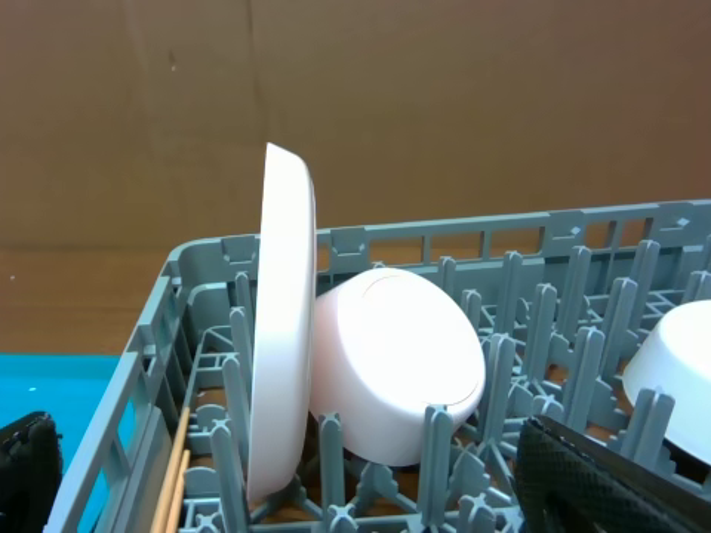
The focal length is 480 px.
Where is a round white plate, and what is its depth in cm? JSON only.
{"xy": [288, 237], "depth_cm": 18.2}
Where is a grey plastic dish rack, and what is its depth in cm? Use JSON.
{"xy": [575, 286], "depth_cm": 39.1}
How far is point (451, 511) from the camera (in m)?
0.270
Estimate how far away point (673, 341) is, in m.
0.255
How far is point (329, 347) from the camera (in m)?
0.255
